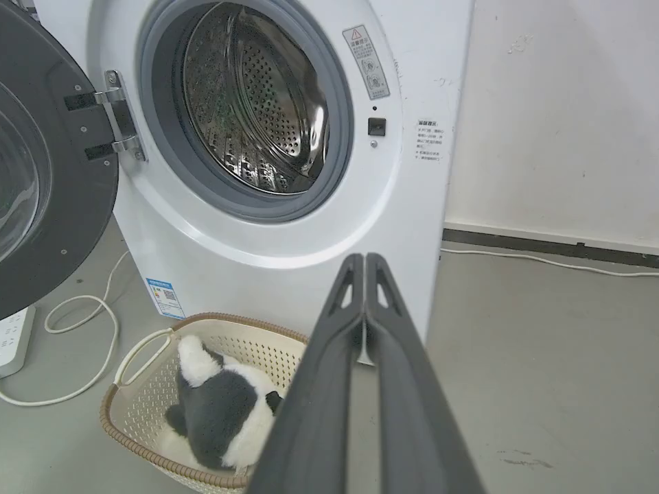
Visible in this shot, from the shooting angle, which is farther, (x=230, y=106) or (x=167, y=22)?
(x=230, y=106)

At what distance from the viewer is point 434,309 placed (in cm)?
81.3

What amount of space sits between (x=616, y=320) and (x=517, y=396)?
0.36 metres

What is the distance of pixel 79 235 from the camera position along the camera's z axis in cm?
55.2

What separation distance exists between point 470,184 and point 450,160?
599mm

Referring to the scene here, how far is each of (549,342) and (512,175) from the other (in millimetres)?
437

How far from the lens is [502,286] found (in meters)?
0.86

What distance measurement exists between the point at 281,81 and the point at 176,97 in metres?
0.30

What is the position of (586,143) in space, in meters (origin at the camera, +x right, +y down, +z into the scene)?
(0.630, -0.254, 0.766)

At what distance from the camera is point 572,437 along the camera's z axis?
0.53 metres

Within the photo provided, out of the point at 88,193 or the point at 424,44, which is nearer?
the point at 424,44

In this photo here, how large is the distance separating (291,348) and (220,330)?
0.14m

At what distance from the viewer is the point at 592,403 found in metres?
0.57

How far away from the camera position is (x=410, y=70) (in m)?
0.35

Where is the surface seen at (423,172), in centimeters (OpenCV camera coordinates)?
(11.5, -9.2, 40.6)

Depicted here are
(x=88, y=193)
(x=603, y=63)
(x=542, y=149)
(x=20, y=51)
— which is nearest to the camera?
(x=20, y=51)

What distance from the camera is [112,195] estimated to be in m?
0.56

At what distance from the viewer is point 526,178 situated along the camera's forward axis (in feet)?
2.82

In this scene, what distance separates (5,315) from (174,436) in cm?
31.6

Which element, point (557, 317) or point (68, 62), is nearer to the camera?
point (68, 62)

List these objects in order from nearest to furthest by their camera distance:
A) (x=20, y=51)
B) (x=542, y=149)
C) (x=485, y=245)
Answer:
(x=20, y=51) → (x=542, y=149) → (x=485, y=245)

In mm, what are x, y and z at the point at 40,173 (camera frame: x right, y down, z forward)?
(-397, -101, 480)

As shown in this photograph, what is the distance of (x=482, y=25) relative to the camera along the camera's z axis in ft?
2.33
